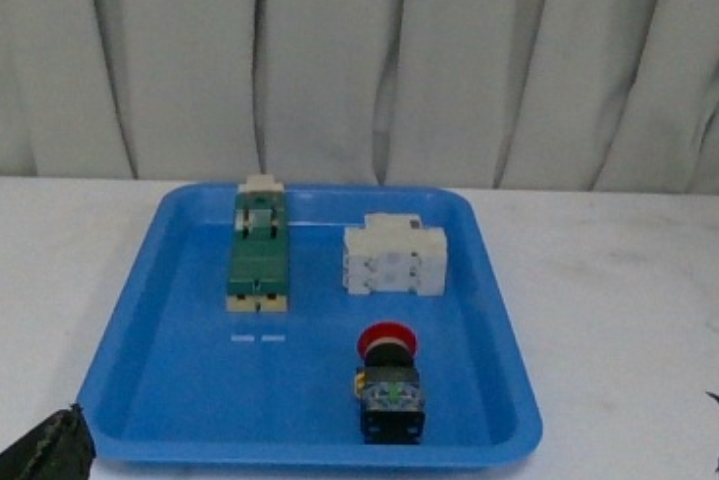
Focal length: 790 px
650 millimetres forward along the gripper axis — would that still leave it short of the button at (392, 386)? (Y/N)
N
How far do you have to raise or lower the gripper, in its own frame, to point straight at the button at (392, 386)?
down by 228 millimetres
